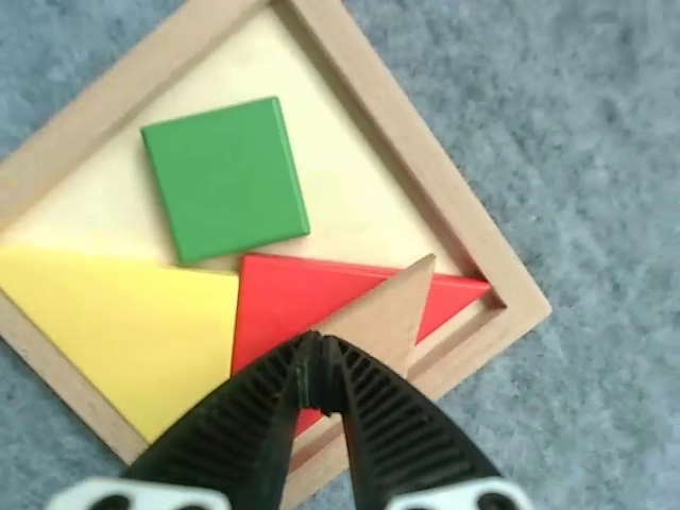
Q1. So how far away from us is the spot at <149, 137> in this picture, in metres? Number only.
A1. 0.118

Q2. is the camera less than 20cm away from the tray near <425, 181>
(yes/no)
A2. yes

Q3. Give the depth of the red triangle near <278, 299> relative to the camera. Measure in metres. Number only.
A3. 0.128

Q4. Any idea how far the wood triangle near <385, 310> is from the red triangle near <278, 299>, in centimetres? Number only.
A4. 2.8

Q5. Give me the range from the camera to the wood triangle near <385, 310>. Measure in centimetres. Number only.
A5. 12.5

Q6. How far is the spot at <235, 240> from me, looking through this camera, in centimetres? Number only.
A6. 12.3

